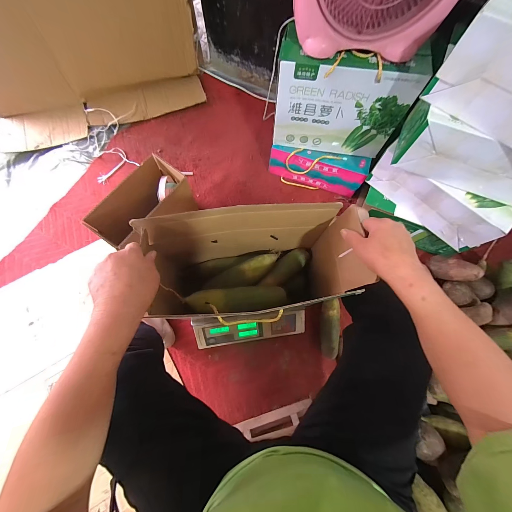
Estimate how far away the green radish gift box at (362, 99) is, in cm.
67.0
